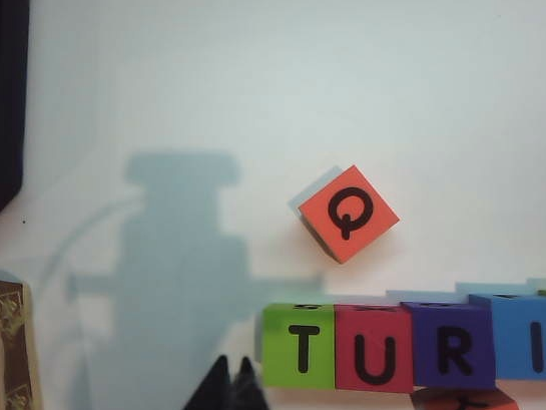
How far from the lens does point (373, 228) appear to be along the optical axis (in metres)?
0.313

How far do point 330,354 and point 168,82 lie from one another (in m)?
0.262

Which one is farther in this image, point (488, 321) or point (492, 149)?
point (492, 149)

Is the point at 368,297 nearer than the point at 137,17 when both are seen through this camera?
Yes

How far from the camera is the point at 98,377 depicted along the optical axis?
0.376 m

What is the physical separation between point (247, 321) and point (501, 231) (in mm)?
209

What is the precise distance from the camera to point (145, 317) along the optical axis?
37.7 centimetres

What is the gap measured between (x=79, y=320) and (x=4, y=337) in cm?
5.4

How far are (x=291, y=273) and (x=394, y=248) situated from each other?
0.084m

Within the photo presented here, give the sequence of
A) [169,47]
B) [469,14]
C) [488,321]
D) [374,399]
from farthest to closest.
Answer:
[169,47]
[469,14]
[374,399]
[488,321]

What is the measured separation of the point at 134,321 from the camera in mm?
378

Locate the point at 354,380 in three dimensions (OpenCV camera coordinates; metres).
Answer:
(0.053, 0.115, 0.303)

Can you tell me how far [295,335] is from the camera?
0.311m

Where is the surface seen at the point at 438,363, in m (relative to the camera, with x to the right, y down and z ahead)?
(0.107, 0.102, 0.297)

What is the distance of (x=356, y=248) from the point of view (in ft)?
1.028

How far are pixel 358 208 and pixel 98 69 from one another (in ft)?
0.873

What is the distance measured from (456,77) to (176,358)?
1.048 ft

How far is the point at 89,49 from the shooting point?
413 millimetres

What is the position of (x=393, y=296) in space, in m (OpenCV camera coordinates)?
(0.093, 0.071, 0.354)

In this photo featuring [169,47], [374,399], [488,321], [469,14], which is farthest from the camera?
[169,47]

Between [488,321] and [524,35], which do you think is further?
[524,35]

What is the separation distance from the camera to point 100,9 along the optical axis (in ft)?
1.365

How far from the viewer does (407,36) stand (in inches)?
14.81
